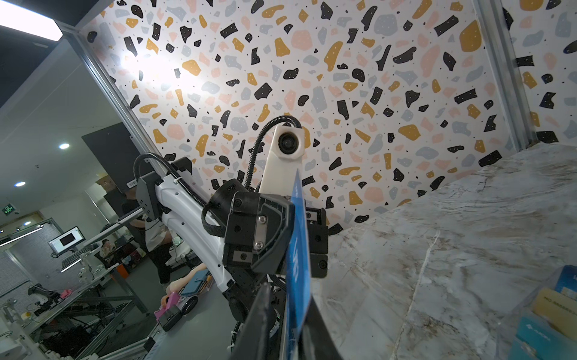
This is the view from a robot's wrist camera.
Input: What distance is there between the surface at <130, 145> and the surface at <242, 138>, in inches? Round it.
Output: 19
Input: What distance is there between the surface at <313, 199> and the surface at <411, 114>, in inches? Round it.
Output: 15
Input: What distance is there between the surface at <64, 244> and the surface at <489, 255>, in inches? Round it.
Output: 159
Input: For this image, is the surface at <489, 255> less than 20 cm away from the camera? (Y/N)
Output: N
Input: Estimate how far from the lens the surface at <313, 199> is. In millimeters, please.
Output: 708
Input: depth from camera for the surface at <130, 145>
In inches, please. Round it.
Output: 31
